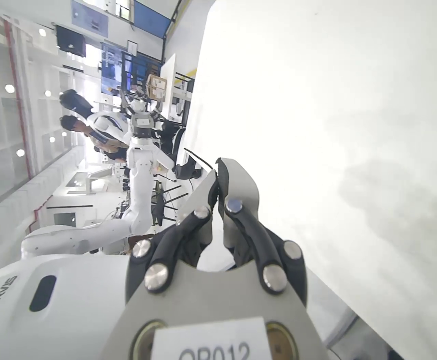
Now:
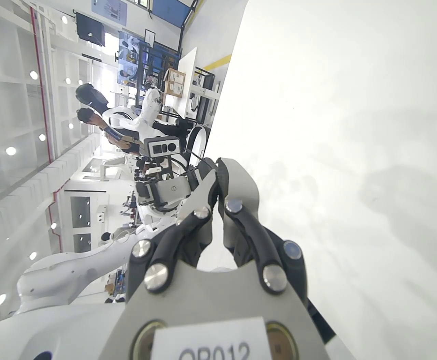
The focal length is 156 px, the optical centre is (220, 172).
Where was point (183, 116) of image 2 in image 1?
[169, 121]
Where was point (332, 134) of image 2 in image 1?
[260, 98]
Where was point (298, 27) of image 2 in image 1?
[238, 29]
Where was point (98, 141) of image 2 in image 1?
[82, 154]
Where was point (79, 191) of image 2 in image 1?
[63, 207]
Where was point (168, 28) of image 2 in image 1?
[150, 38]
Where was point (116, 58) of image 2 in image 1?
[99, 68]
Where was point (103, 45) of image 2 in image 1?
[84, 56]
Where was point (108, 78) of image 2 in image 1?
[91, 89]
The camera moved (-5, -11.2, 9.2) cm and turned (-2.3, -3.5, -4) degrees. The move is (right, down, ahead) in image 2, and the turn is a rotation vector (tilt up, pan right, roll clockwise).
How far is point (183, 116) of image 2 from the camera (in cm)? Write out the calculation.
In image 1: (169, 121)
Lens distortion: small
With the camera's turn undone = (169, 121) rotated by (2.3, 3.5, 4) degrees = (183, 112)
Disparity in y = 112 − 116 = -4 px, too small to triangulate
Depth by eye ≈ 142.0 cm
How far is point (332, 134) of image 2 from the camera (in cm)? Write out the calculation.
In image 1: (260, 98)
Lens distortion: small
With the camera's turn undone = (260, 98) rotated by (2.3, 3.5, 4) degrees = (277, 92)
Disparity in x = 277 − 332 = -55 px
Pixels from centre = 277 − 220 = 57 px
Depth = (focal length × move right − pixels from centre × move ahead) / disparity = (156 × (-5) − 57 × 9.2) / (-55) = (-780 − 524.4) / (-55) = -1304.4 / (-55) = 23.7 cm
